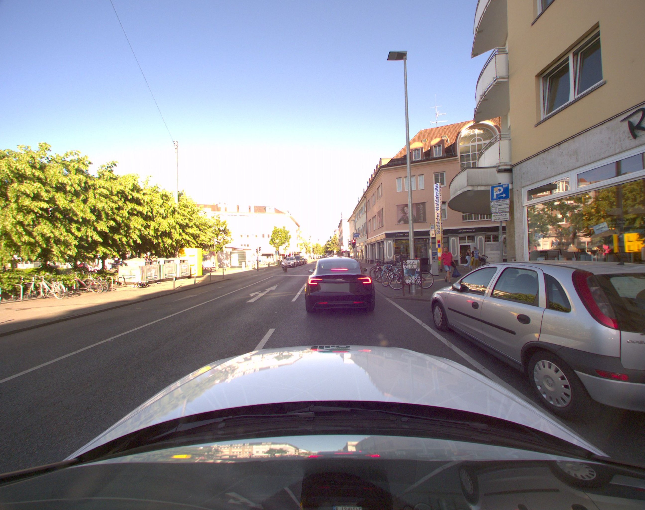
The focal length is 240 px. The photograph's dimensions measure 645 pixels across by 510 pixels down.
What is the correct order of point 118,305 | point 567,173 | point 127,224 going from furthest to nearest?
point 127,224 > point 118,305 > point 567,173

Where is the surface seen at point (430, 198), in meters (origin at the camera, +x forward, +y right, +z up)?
(25.66, 11.06, 5.78)

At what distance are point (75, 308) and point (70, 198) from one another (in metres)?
8.32

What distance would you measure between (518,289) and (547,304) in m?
0.38

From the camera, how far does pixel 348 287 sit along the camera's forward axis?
230 inches

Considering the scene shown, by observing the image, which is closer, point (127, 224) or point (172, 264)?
point (127, 224)

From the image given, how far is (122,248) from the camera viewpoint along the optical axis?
1426 cm

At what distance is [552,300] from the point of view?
2464 millimetres

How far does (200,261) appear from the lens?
20.3m

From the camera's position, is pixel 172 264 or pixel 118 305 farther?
pixel 172 264

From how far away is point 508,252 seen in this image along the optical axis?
10803 millimetres

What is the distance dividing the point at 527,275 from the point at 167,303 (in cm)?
1052

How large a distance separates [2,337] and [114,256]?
32.8ft

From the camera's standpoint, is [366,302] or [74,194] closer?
[366,302]

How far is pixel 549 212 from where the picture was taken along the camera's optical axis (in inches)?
324

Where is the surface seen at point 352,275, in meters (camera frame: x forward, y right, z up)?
(5.77, 0.60, -0.51)

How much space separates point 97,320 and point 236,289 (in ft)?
18.7

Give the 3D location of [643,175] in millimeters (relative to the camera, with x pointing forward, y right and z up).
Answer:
(5072, 6656, 1607)

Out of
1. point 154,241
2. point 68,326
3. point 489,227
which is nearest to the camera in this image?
point 68,326

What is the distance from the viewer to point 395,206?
2698 centimetres

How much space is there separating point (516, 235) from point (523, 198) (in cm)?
124

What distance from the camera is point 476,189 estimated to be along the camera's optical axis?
8685 millimetres

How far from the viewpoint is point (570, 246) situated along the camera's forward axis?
6.88m
